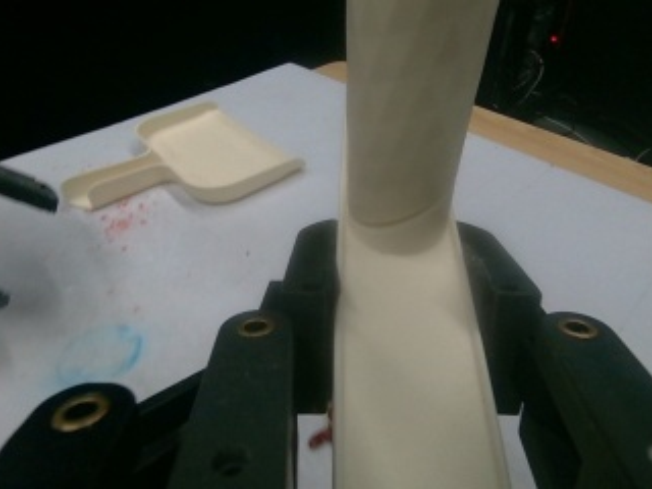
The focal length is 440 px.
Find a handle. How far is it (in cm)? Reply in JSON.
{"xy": [102, 186], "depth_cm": 37.2}
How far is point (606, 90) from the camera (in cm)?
167.6
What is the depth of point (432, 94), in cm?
7.5
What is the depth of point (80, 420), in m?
0.057
